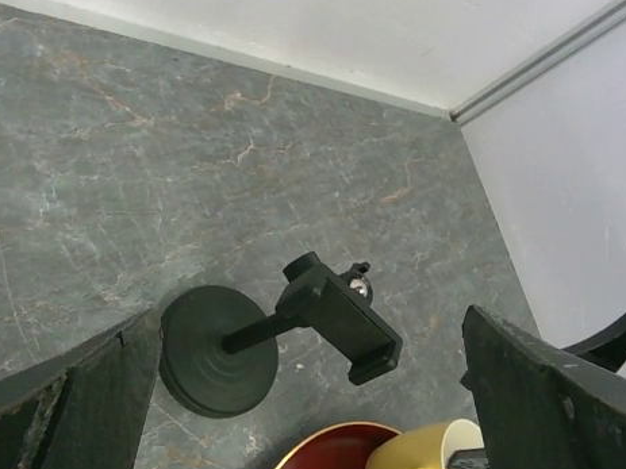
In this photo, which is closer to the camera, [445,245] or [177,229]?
[177,229]

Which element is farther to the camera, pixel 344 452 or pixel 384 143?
pixel 384 143

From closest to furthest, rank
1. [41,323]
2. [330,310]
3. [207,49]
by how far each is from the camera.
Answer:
1. [330,310]
2. [41,323]
3. [207,49]

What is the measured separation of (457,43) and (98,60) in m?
0.51

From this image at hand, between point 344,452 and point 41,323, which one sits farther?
point 344,452

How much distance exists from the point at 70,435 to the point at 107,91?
44.9 centimetres

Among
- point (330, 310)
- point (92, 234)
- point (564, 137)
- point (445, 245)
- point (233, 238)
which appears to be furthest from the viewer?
point (564, 137)

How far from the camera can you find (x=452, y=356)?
658mm

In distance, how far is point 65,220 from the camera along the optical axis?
411mm

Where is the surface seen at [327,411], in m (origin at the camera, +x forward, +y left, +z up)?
(0.499, -0.014, -0.169)

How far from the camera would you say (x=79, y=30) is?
492 millimetres

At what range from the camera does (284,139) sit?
618 millimetres

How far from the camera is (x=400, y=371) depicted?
58.7 centimetres

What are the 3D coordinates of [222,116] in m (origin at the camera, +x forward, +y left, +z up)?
(0.568, 0.096, 0.125)

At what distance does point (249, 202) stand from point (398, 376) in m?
0.25

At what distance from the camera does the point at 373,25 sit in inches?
26.74

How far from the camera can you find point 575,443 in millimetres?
85

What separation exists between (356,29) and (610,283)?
0.53 metres

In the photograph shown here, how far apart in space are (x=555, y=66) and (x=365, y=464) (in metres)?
0.70

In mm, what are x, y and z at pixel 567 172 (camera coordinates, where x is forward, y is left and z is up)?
(842, -405, 99)

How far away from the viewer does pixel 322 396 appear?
0.50m

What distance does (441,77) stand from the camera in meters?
0.85

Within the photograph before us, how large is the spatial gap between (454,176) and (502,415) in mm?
766
